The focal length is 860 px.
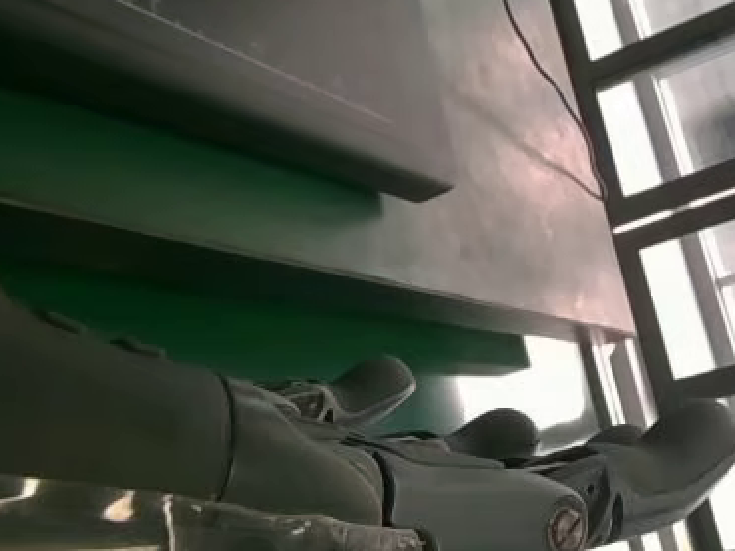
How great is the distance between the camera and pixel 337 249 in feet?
1.253

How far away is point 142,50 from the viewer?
0.271 metres

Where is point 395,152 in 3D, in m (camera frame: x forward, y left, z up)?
(0.389, -0.014, 0.056)

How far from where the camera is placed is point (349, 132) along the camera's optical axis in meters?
0.360

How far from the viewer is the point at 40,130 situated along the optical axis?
0.273 meters

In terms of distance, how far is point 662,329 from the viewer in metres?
3.115

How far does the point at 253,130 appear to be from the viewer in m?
0.324

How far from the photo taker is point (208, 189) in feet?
1.067

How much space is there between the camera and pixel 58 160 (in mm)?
275

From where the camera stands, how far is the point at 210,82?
0.967 feet
